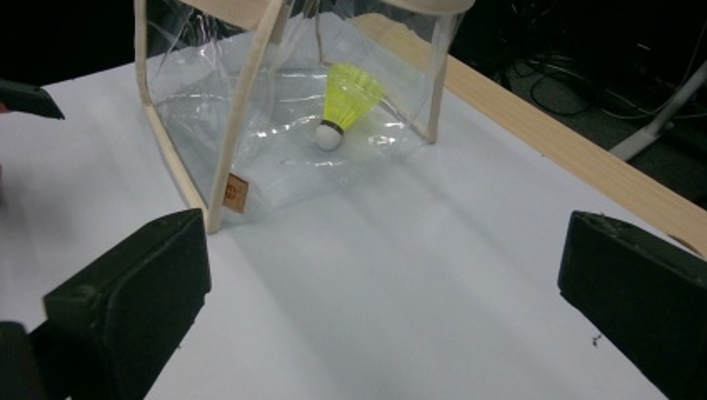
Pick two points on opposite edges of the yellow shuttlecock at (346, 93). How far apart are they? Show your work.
Physical span: about 7.2 cm
Opposite edges: (317, 126), (365, 73)
Span in pixels = sqrt((365 - 317)^2 + (126 - 73)^2) = 72 px
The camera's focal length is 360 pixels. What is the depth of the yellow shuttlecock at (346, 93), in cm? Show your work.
Depth = focal length * physical span / span in pixels = 360 * 7.2 / 72 = 36.0 cm
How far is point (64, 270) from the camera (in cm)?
27.7
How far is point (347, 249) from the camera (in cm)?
30.0
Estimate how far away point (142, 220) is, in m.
0.309
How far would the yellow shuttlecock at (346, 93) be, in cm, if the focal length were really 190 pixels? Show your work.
Depth = focal length * physical span / span in pixels = 190 * 7.2 / 72 = 19.0 cm
